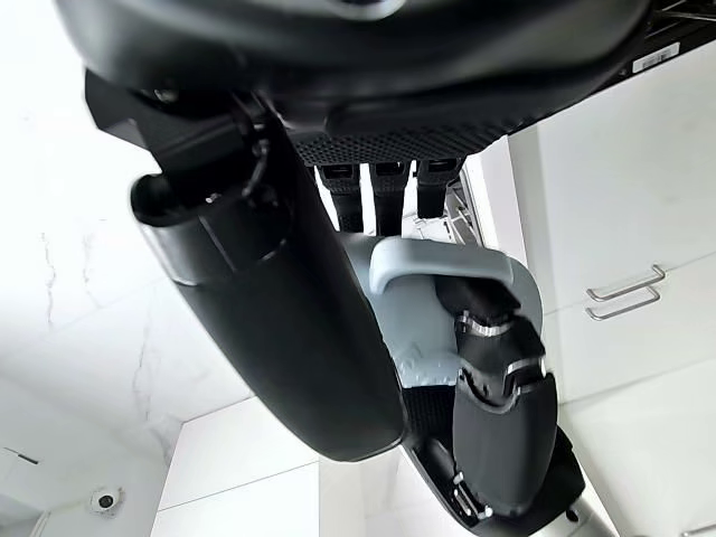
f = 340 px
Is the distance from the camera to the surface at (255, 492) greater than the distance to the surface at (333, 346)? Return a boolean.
True
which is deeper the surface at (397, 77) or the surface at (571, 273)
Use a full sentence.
As for the surface at (397, 77) and the surface at (571, 273), the farther away is the surface at (571, 273).
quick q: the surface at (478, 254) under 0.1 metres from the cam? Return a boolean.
False
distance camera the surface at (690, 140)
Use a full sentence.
The surface at (690, 140) sits 0.468 metres from the camera.
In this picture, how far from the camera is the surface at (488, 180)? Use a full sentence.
The surface at (488, 180) lies at roughly 0.448 metres from the camera.
